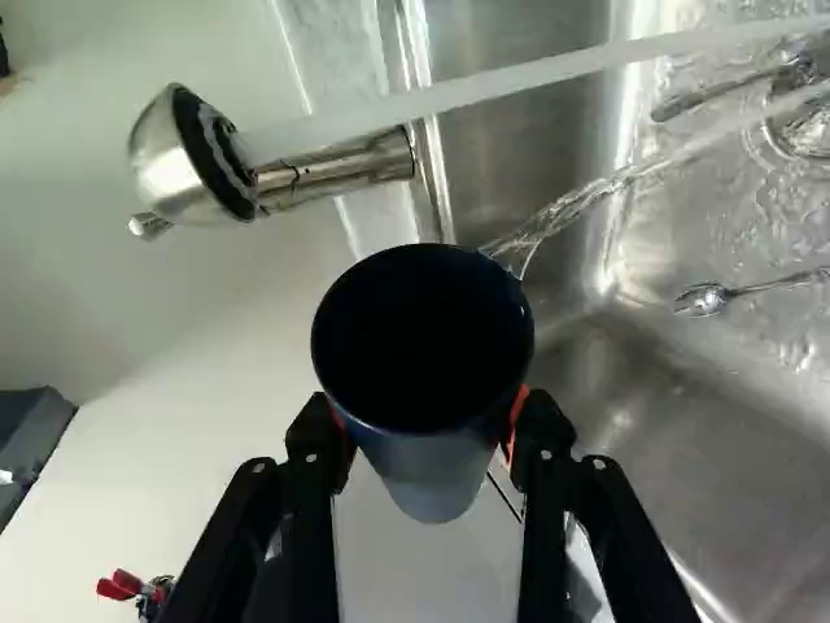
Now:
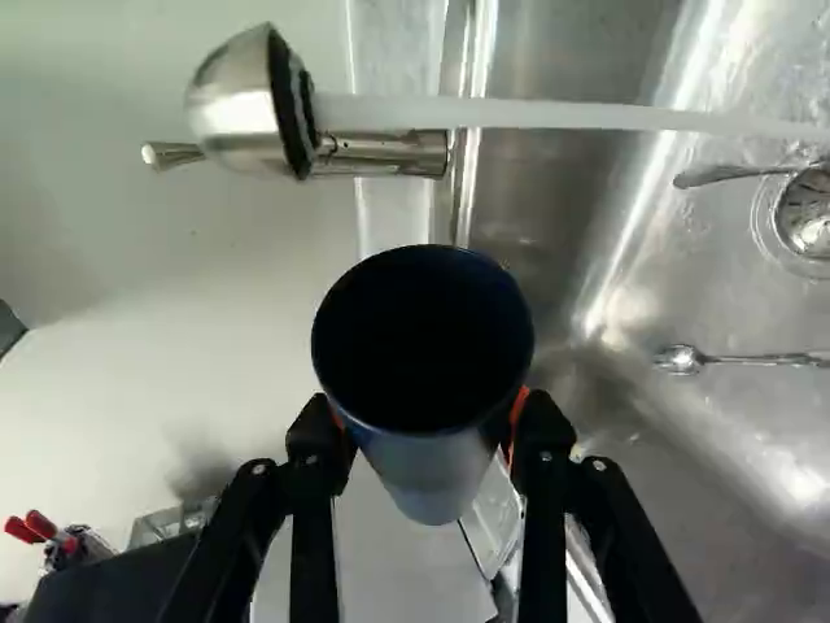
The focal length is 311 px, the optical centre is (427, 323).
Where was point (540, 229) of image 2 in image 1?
[527, 199]
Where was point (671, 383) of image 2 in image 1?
[700, 327]
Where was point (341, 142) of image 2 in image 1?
[302, 169]
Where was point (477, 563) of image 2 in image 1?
hidden
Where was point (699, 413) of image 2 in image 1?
[738, 352]
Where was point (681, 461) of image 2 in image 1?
[729, 406]
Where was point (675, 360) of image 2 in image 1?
[698, 302]
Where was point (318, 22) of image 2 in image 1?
[262, 60]
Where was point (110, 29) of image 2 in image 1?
[78, 120]
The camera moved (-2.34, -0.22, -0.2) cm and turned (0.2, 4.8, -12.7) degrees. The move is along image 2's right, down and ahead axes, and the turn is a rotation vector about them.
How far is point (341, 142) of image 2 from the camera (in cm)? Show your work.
Same point in image 1: (302, 169)
Lens distortion: small
With the camera's turn undone = (302, 169) rotated by (-0.2, -4.8, 12.7) degrees = (310, 138)
Shift in x = 310 - 341 = -31 px
Pixels from centre = 310 - 427 = -117 px
Depth = (focal length * move right - pixels from centre * move ahead) / shift = (311 * (-2.34) - (-117) * (-0.2)) / (-31) = (-727.74 - 23.4) / (-31) = -751.14 / (-31) = 24.2 cm
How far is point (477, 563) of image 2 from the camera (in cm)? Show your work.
Same point in image 1: hidden, so can't triangulate
Depth by eye ~ 43.6 cm
